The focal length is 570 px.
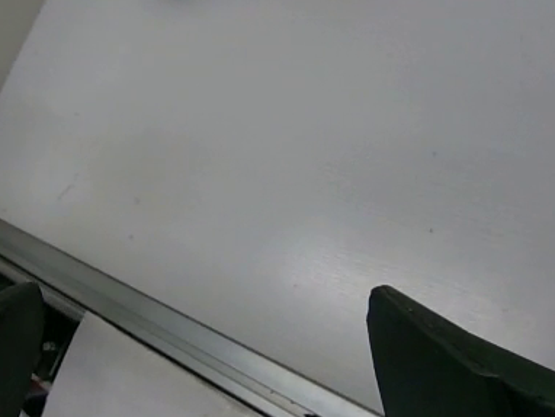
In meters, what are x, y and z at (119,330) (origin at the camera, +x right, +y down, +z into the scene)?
(-0.155, 0.120, 0.547)

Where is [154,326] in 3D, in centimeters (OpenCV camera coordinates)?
(-11.6, 11.1, 52.7)

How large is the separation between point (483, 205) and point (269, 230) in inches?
6.87

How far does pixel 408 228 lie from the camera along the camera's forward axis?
0.439 m

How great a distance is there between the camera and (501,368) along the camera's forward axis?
92mm

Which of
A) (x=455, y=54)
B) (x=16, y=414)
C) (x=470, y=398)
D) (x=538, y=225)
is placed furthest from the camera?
(x=455, y=54)

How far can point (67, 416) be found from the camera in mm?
532

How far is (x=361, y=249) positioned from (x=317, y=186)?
7.1cm

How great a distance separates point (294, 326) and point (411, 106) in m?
0.201

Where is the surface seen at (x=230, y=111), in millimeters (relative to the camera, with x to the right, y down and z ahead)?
(-48, -98, 574)

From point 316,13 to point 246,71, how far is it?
0.287 feet

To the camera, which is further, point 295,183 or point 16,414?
point 295,183

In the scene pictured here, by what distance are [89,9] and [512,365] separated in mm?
804

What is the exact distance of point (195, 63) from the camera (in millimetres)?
627

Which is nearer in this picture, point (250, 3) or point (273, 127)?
point (273, 127)

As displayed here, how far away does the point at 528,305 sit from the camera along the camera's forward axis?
1.251 ft

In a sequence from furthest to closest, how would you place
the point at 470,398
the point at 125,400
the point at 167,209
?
the point at 167,209
the point at 125,400
the point at 470,398

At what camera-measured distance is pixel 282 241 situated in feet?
1.604

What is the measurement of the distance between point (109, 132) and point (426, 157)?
1.236 feet

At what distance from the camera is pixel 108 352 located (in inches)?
21.04

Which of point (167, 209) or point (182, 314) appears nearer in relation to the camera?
point (182, 314)

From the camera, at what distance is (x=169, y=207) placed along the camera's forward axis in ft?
1.871

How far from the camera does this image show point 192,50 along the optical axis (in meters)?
0.636
